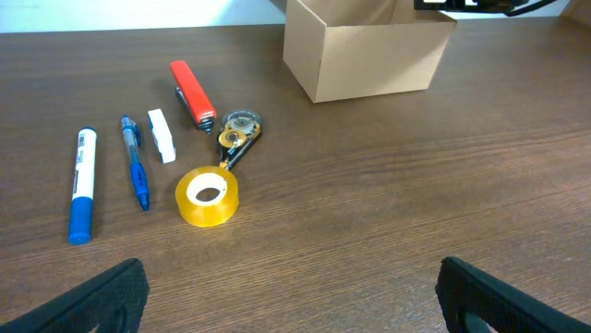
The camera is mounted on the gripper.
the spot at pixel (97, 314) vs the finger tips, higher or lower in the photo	lower
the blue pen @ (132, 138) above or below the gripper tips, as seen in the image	above
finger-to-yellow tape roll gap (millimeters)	172
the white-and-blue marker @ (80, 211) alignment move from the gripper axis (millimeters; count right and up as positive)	-175, -67
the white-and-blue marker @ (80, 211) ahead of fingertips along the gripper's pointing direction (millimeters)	130
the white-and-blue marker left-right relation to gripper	left
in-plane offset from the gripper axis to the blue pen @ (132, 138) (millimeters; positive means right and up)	-171, -38
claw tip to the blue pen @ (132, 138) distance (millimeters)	283
